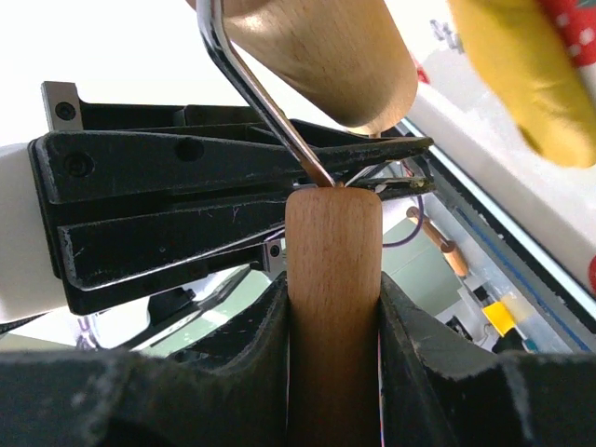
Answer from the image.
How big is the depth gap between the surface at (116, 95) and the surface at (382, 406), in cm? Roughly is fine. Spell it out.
fifty-nine centimetres
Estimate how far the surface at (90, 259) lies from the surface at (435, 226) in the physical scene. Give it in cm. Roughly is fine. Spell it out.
eighty-two centimetres
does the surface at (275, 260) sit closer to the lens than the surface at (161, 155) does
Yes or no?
no
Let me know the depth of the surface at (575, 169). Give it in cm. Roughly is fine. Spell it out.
fifteen centimetres
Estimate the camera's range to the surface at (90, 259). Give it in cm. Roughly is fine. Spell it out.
thirteen centimetres
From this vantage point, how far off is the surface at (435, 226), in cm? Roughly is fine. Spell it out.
eighty-seven centimetres
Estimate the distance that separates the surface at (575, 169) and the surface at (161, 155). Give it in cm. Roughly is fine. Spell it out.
fifteen centimetres
